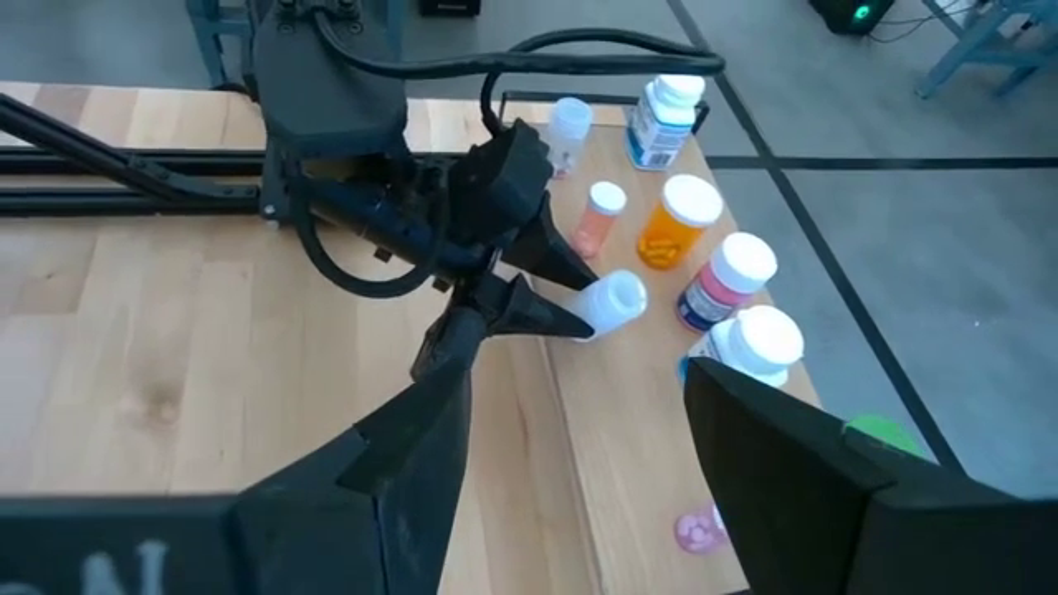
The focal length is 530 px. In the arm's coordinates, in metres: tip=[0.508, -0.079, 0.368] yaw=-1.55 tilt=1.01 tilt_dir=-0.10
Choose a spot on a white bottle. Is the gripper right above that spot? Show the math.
White bottle: at (663, 114)
Spot straight below the gripper: below the image
Error right in the image: about 0.128 m
Error up in the image: about 0.328 m
Image right, in the arm's axes = (cos(yaw), sin(yaw)) = (cos(-1.55), sin(-1.55)) = (0.021, -1.000)
Image up, in the arm's axes = (-sin(yaw), cos(yaw)) = (1.000, 0.021)
Move = error right * image right + error up * image up = 0.128 * (0.021, -1.000) + 0.328 * (1.000, 0.021) = (0.331, -0.121) m
Target = tip + move = (0.508, -0.079) + (0.331, -0.121) = (0.839, -0.200) m
Distance to move = sqrt(0.331^2 + (-0.121)^2) = 0.352 m
Lined up (within 0.02 m)? 0.352 >= 0.02, so no
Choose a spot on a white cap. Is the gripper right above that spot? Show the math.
White cap: at (691, 199)
Spot straight below the gripper: below the image
Error right in the image: about 0.134 m
Error up in the image: about 0.231 m
Image right, in the arm's axes = (cos(yaw), sin(yaw)) = (cos(-1.55), sin(-1.55)) = (0.021, -1.000)
Image up, in the arm's axes = (-sin(yaw), cos(yaw)) = (1.000, 0.021)
Move = error right * image right + error up * image up = 0.134 * (0.021, -1.000) + 0.231 * (1.000, 0.021) = (0.234, -0.129) m
Target = tip + move = (0.508, -0.079) + (0.234, -0.129) = (0.742, -0.208) m
Distance to move = sqrt(0.234^2 + (-0.129)^2) = 0.267 m
Lined up (within 0.02 m)? 0.267 >= 0.02, so no
